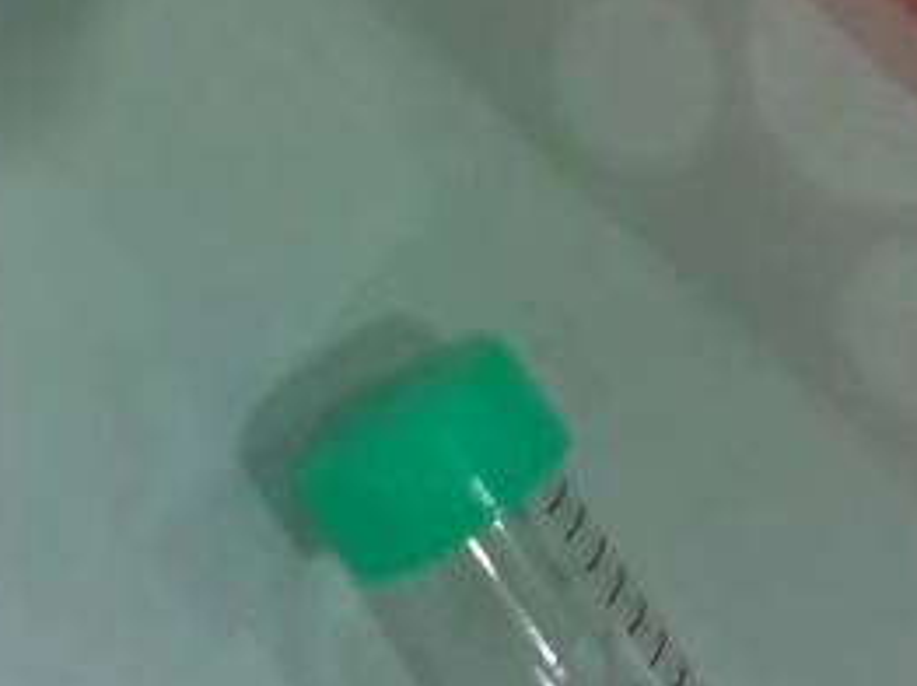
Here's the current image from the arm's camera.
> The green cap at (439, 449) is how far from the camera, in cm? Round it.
about 16 centimetres
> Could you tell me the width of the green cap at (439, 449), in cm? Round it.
about 2 centimetres
